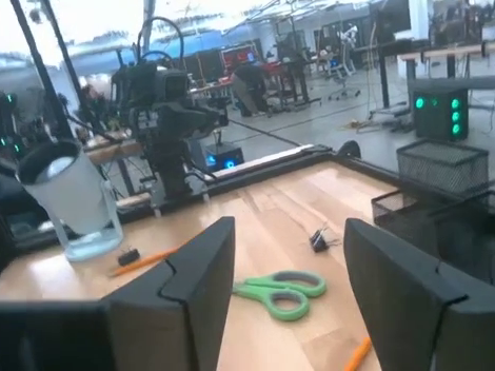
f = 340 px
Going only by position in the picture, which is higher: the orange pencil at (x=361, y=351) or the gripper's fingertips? the gripper's fingertips
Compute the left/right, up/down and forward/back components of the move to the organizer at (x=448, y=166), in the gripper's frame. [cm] right 21.3cm, down 7.3cm, forward 29.4cm
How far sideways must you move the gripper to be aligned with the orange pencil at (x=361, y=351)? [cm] right 7.5cm
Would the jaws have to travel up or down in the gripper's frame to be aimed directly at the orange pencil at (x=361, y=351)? down
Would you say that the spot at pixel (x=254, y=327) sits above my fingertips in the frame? no
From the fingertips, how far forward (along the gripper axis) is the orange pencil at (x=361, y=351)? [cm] 12.7cm
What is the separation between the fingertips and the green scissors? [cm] 30.6cm
